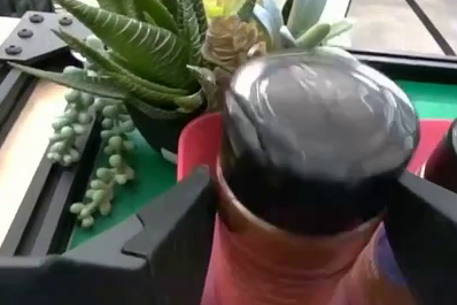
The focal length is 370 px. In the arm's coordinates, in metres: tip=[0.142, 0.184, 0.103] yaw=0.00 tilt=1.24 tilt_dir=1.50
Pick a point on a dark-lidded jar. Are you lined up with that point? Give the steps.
Dark-lidded jar: pixel (316, 158)
Where the gripper would land if it went straight down: (297, 184)
Error right in the picture ≈ -0.006 m (as if seen from straight overhead; perspective puts the point's pixel right of the landing spot)
Error up in the picture ≈ -0.020 m (as if seen from straight overhead; perspective puts the point's pixel above the landing spot)
Picture right, in the arm's axes = (cos(yaw), sin(yaw)) = (cos(0.00), sin(0.00)) = (1.000, 0.000)
Picture up, in the arm's axes = (-sin(yaw), cos(yaw)) = (0.000, 1.000)
Move = error right * picture right + error up * picture up = -0.006 * (1.000, 0.000) + (-0.020) * (0.000, 1.000) = (-0.006, -0.020) m
New position = tip + move = (0.142, 0.184) + (-0.006, -0.020) = (0.136, 0.164) m
Distance to move = sqrt((-0.006)^2 + (-0.020)^2) = 0.021 m
Lined up (within 0.02 m)? 0.021 >= 0.02, so no
